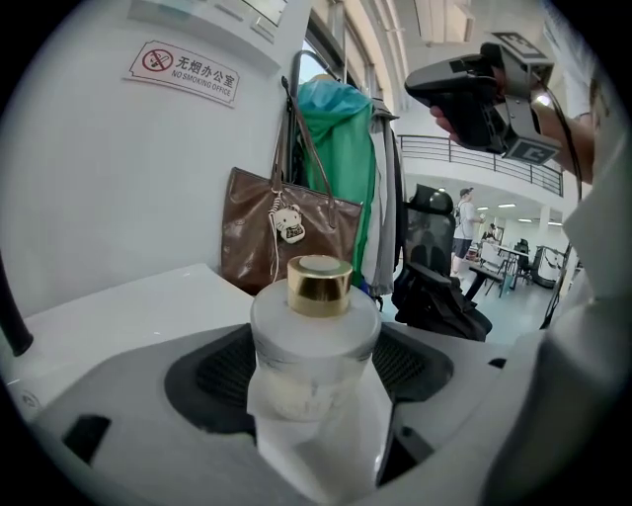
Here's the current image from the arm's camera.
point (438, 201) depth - 31.3 inches
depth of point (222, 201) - 11.0 inches
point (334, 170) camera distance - 17.5 inches
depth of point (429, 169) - 133.2 inches
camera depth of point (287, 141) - 13.9 inches
